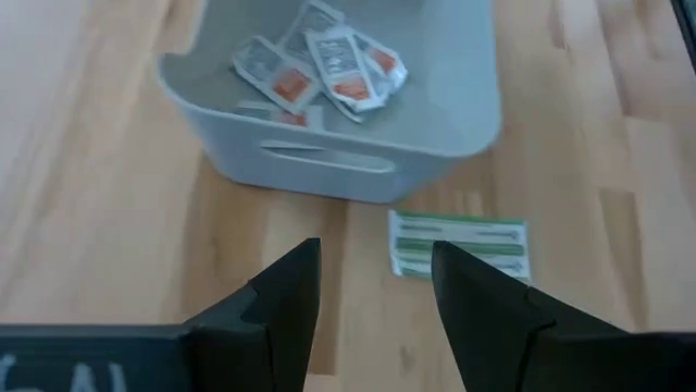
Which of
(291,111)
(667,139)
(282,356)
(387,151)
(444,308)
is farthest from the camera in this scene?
(667,139)

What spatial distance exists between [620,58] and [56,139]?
0.429 m

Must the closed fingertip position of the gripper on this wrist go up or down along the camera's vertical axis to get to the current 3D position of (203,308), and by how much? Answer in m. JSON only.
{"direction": "down", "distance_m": 0.035}

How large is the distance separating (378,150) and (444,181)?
4.09 inches

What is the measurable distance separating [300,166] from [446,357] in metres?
0.129

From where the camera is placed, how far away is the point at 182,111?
0.127 m

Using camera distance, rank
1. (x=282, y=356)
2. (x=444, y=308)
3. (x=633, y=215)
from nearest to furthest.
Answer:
1. (x=282, y=356)
2. (x=444, y=308)
3. (x=633, y=215)

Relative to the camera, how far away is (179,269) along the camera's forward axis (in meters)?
0.177

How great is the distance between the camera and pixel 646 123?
0.290m

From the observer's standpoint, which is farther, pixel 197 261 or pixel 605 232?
pixel 605 232

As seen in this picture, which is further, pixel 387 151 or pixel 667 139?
pixel 667 139

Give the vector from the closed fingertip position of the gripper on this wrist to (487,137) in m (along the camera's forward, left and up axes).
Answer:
(0.036, -0.047, 0.045)

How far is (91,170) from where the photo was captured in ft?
0.603

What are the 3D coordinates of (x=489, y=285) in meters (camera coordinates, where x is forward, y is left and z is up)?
(0.075, -0.030, -0.019)

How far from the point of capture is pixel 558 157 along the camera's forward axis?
257 millimetres

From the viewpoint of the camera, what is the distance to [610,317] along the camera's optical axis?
0.221m

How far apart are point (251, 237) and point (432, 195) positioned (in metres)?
0.112

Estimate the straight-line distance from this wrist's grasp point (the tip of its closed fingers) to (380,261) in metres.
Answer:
0.093

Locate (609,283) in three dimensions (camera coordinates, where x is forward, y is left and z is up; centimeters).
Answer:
(22.9, -17.1, -5.6)

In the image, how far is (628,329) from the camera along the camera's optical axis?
0.724 ft

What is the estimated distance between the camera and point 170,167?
0.635 feet

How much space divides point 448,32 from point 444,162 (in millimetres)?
121

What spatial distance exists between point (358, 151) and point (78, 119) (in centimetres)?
16.2

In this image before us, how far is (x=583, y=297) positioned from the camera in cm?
22.2

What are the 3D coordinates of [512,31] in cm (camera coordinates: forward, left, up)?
(29.4, -13.7, 14.2)

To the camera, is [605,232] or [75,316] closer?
[75,316]

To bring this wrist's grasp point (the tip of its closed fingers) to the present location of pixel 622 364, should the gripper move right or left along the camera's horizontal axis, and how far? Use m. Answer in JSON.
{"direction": "right", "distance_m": 0.023}
